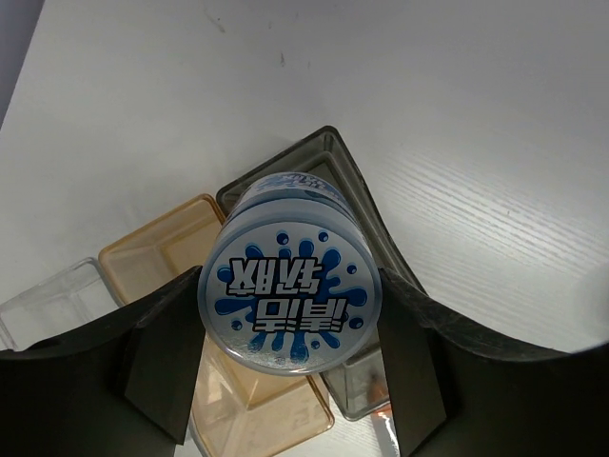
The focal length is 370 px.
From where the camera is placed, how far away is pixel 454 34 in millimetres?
267

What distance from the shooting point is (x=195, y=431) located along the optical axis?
229 millimetres

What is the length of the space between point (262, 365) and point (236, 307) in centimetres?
2.4

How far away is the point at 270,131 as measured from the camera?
0.28 meters

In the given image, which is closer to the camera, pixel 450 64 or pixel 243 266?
pixel 243 266

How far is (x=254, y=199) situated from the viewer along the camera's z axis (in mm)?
133

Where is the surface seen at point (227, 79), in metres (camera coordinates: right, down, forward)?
(-0.059, -0.115, 0.276)

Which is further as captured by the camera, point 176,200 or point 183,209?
point 176,200

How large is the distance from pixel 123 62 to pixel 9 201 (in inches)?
5.56

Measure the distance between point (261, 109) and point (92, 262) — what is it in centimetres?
17.4

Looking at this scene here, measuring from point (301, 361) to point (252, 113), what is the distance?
0.669ft

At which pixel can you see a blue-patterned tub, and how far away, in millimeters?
(290, 286), 119 millimeters

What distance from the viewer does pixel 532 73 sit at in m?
0.27

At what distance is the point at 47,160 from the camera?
0.940ft

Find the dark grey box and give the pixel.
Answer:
[379, 224]

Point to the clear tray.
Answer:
[48,300]

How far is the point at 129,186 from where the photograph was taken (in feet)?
0.94

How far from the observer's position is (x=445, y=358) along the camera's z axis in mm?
72

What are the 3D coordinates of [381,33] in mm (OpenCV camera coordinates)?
(54, -146, 269)

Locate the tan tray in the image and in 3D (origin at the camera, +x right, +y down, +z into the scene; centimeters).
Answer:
(157, 252), at (-11.3, 1.4, 28.1)
